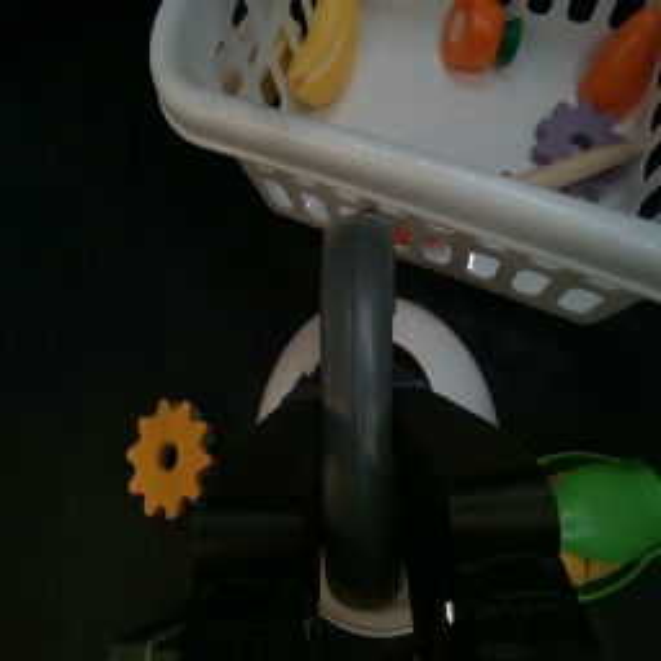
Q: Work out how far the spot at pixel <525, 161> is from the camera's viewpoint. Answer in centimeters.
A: Around 24.3 cm.
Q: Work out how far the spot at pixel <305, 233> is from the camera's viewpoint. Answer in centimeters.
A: Around 26.0 cm.
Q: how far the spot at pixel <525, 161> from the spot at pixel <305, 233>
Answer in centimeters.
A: About 13.8 cm, straight-line.
